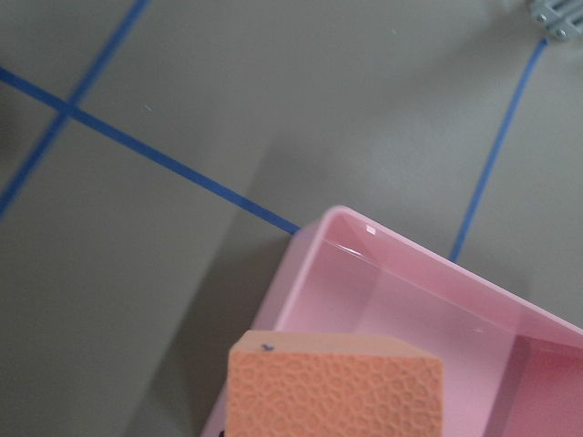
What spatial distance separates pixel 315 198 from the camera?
16.48 inches

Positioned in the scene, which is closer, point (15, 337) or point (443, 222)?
point (15, 337)

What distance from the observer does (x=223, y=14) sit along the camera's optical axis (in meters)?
0.408

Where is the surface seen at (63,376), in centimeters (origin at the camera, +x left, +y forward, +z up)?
(18.8, 34.8, -12.9)

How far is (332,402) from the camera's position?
10.7 centimetres

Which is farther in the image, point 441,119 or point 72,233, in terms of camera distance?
point 441,119

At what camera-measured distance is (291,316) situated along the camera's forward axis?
398 millimetres

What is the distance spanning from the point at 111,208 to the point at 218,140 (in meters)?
0.113

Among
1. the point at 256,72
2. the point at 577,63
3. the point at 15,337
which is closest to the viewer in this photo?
the point at 15,337

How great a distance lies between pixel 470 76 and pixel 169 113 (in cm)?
33.4

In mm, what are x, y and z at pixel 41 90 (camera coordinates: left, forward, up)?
(214, 360, 111)

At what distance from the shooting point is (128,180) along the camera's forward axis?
37.4cm

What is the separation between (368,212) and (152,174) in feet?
0.698

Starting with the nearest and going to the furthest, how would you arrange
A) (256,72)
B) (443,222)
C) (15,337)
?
(15,337) → (256,72) → (443,222)

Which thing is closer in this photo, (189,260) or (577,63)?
(189,260)

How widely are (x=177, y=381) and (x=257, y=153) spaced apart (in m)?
0.219

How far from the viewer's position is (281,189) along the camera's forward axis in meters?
0.410

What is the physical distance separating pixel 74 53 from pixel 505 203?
0.463 meters

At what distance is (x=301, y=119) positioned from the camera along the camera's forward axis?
1.381 feet

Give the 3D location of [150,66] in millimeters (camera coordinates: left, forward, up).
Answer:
(129, 386, 141)

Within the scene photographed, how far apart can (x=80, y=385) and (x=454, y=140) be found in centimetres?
43.6

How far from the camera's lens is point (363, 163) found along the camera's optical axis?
0.436 m

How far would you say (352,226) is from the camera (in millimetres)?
337
